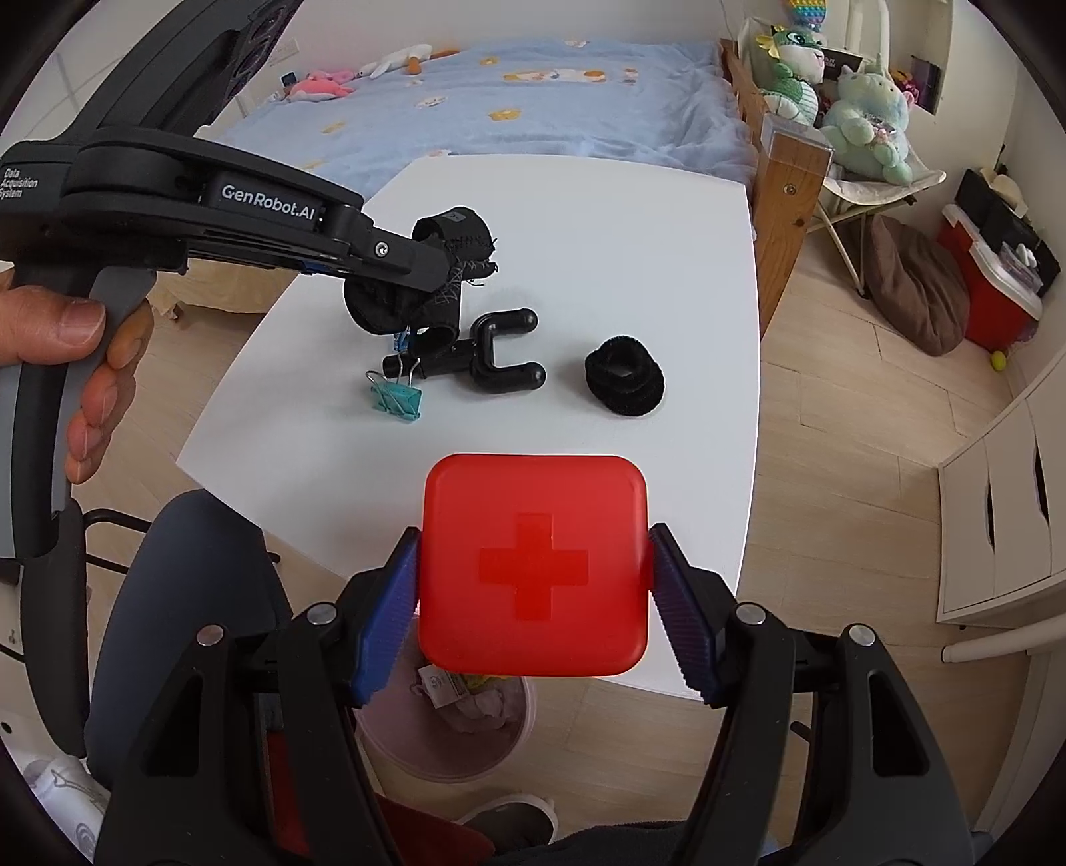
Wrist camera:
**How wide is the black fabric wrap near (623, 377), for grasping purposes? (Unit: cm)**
Close to 3.1 cm.

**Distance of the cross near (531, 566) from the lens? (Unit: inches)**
It's about 3.9 in away.

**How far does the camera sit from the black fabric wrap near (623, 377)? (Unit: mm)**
Maybe 179 mm.

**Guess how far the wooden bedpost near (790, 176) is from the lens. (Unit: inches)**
Estimated at 10.4 in.

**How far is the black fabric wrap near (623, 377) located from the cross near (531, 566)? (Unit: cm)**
10.7 cm or so.

